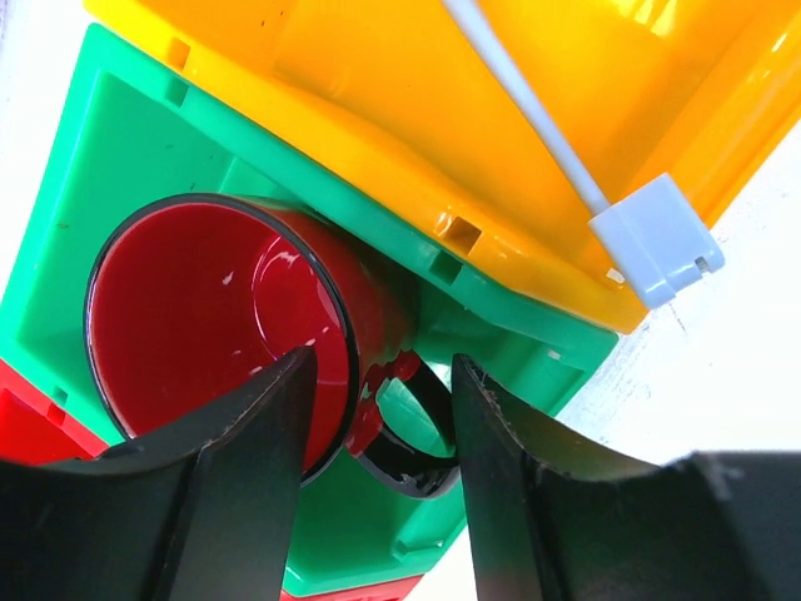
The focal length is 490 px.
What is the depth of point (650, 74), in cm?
16.2
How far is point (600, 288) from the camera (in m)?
0.13
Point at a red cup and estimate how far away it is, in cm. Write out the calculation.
Pixel: (209, 284)
Edges: (88, 292), (439, 380)
Span in pixels = √((439 − 88)² + (380 − 292)²) = 362 px
Physical span ≈ 11.0 cm
Depth = focal length × physical span ÷ span in pixels = 490 × 11.0 ÷ 362 = 14.9 cm
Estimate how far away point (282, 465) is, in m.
0.11
